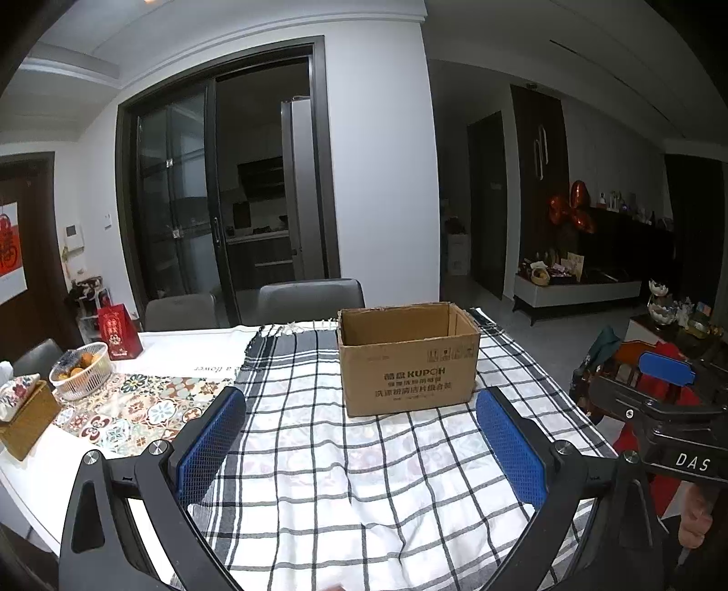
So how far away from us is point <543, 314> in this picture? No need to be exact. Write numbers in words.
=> Seven feet.
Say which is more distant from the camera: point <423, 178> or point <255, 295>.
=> Point <255, 295>.
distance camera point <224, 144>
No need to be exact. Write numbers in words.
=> Ten feet.
